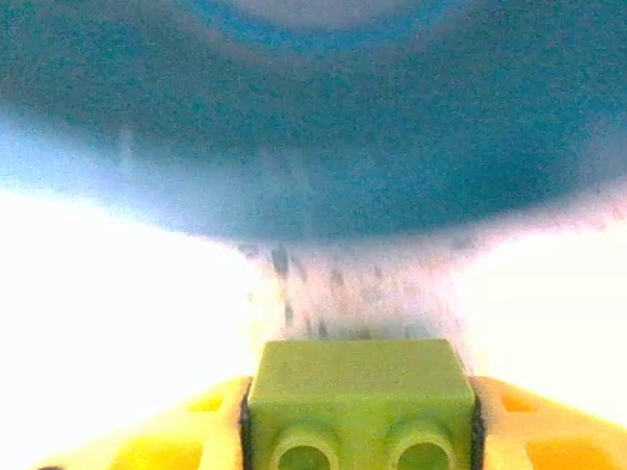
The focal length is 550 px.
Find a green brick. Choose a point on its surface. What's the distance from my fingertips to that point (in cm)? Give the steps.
Where the fingertips would meet: at (363, 408), depth ≈ 9.3 cm
Green brick: at (360, 424), depth ≈ 7.4 cm
Ahead = object depth - fingertip depth = 7.4 - 9.3 = -1.9 cm
Right of the fingertips ≈ -0.1 cm
Down from the fingertips ≈ -0.5 cm
Straight-line distance = √(ahead² + right² + down²) = √((-1.9)² + (-0.1)² + (-0.5)²) = 2.0 cm
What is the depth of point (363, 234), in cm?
10.0
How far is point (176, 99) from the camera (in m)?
0.09
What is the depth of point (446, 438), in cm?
7.2
